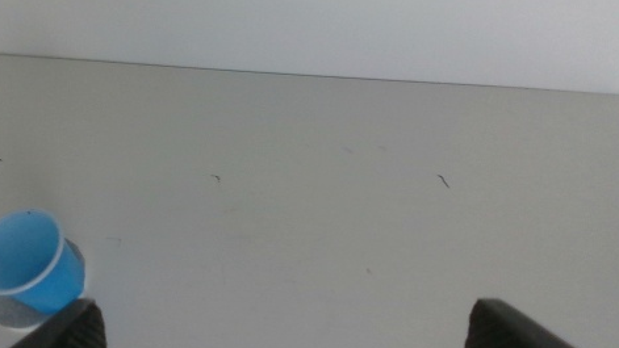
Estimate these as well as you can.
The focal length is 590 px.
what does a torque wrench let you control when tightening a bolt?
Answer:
The torque applied to it
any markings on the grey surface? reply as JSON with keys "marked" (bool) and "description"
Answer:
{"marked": true, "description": "a few small dark scuffs or flecks scattered about"}
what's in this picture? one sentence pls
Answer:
A wrist or gripper camera view of a nearly empty light grey surface with a blue cup at the left edge and two dark gripper tips at the bottom.
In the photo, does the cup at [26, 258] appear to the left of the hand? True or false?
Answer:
True.
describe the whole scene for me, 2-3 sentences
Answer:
A mostly bare light grey surface with a paler area beyond its far edge. A blue cup with a pale rim is at the left, partly cut off by the frame. Two dark gripper fingertips poke in at the bottom.
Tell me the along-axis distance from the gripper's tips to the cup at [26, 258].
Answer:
33.4cm.
